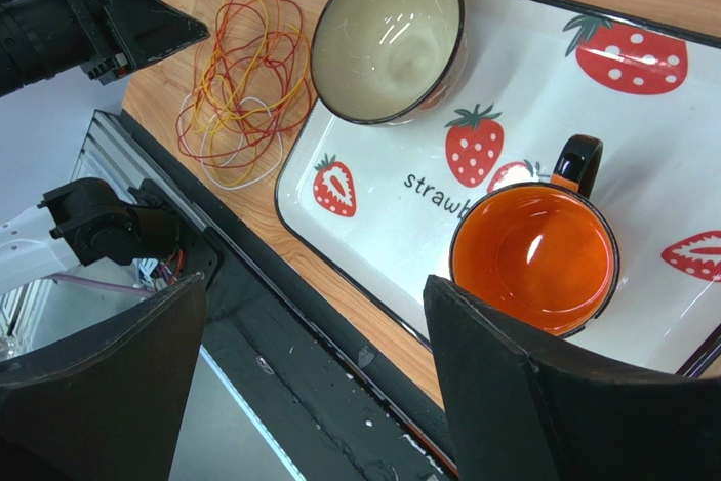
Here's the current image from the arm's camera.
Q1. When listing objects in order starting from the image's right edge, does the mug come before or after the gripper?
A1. before

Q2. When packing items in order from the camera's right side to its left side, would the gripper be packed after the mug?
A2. yes

